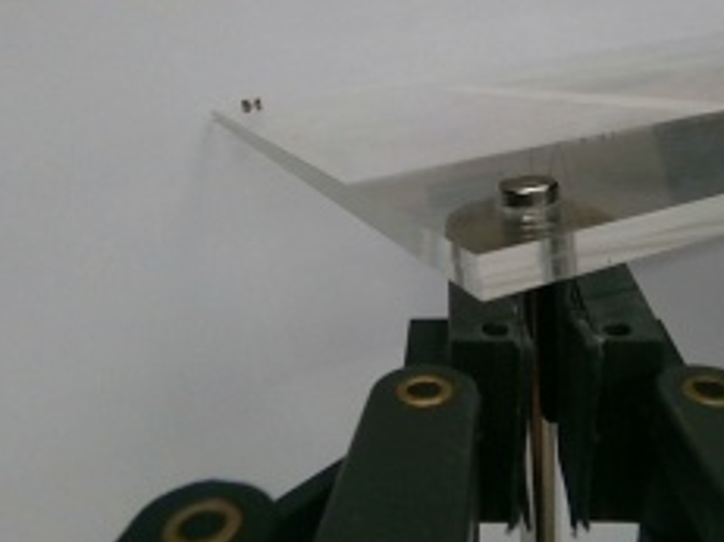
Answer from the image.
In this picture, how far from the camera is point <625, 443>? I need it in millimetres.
76
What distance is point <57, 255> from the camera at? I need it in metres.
0.237
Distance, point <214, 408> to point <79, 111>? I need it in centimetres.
16.2
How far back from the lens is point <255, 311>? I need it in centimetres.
22.0
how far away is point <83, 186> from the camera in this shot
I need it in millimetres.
261
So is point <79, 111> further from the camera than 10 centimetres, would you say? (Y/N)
Y
